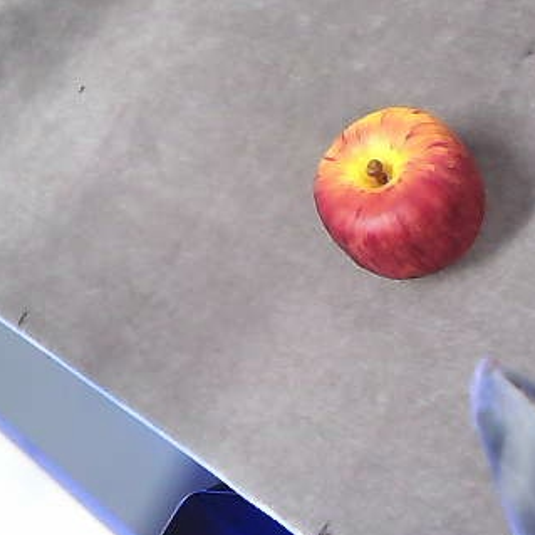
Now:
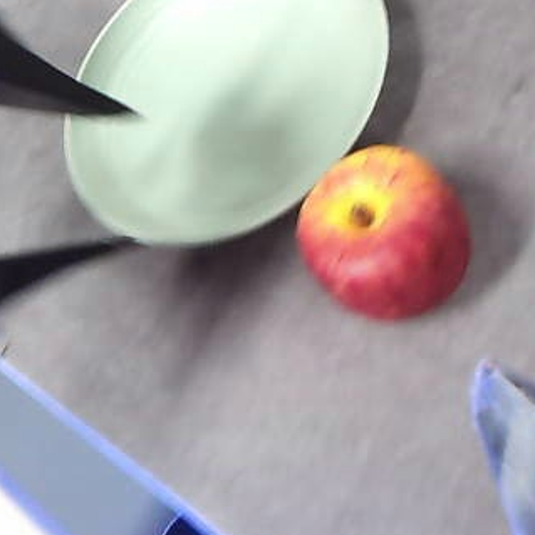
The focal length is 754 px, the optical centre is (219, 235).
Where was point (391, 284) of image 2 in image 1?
[407, 240]
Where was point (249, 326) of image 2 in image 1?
[265, 288]
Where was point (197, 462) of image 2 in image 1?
[216, 420]
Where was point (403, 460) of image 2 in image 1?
[420, 413]
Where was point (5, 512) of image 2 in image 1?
[27, 474]
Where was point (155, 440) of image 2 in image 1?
[174, 400]
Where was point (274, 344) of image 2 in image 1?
[290, 305]
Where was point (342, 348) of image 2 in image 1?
[359, 307]
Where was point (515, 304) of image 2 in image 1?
[529, 260]
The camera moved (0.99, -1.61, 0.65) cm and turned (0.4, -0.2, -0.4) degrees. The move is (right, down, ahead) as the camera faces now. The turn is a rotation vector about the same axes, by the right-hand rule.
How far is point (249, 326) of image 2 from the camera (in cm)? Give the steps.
In image 1: (265, 288)
Lens distortion: small
Corrected for the turn = (265, 288) rotated by (-0.4, 0.2, 0.4) degrees = (267, 294)
Parallax in y = 294 - 326 = -32 px
Pixels from centre = 294 - 235 = 59 px
Depth = (focal length * move down - pixels from centre * move ahead) / parallax = (754 * (-1.61) - 59 * 0.65) / (-32) = (-1213.94 - 38.35) / (-32) = -1252.29 / (-32) = 39.1 cm
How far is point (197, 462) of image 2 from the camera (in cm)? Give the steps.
In image 1: (216, 420)
Lens distortion: small
Corrected for the turn = (216, 420) rotated by (-0.4, 0.2, 0.4) degrees = (217, 426)
Parallax in y = 426 - 462 = -36 px
Pixels from centre = 426 - 235 = 191 px
Depth = (focal length * move down - pixels from centre * move ahead) / parallax = (754 * (-1.61) - 191 * 0.65) / (-36) = (-1213.94 - 124.15) / (-36) = -1338.09 / (-36) = 37.2 cm
